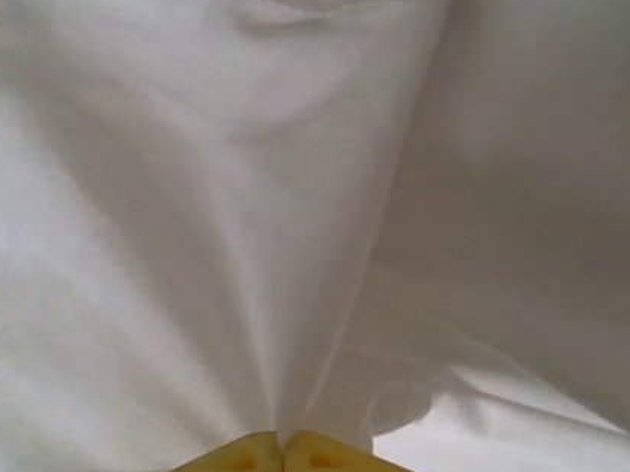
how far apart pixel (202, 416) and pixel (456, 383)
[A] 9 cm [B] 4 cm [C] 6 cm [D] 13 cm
[C] 6 cm
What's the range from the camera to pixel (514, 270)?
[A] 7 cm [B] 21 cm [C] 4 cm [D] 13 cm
[D] 13 cm
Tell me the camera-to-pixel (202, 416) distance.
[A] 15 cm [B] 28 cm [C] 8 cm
[A] 15 cm
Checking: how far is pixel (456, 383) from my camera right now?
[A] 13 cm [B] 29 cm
[A] 13 cm
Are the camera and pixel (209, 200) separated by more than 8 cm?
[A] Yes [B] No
[A] Yes
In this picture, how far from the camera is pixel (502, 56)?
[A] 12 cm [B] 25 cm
[A] 12 cm
